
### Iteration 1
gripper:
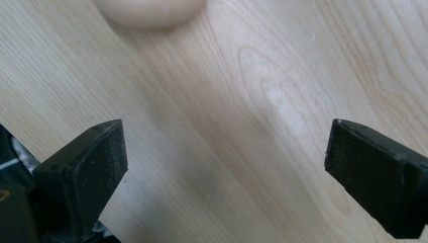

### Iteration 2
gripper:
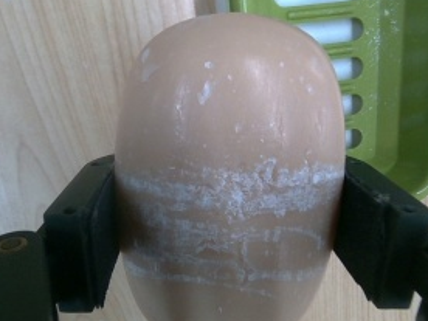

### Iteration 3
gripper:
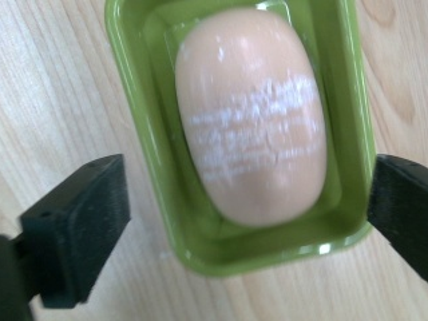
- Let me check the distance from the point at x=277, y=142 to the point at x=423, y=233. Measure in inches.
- 2.1 inches
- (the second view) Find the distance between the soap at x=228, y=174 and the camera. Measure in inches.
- 2.4 inches
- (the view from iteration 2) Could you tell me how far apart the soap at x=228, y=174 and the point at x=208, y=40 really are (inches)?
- 1.0 inches
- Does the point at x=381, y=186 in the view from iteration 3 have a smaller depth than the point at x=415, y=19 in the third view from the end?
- yes
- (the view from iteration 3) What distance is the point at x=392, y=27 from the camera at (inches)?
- 5.3 inches
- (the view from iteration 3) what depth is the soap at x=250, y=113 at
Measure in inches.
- 4.2 inches
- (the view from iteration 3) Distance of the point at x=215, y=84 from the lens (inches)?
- 4.2 inches
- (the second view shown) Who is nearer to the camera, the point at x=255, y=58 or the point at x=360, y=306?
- the point at x=255, y=58
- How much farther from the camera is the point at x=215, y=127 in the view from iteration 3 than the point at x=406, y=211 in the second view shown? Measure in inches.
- 1.8 inches
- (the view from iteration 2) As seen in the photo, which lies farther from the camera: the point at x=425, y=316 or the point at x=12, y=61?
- the point at x=12, y=61
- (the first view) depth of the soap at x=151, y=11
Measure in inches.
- 4.1 inches
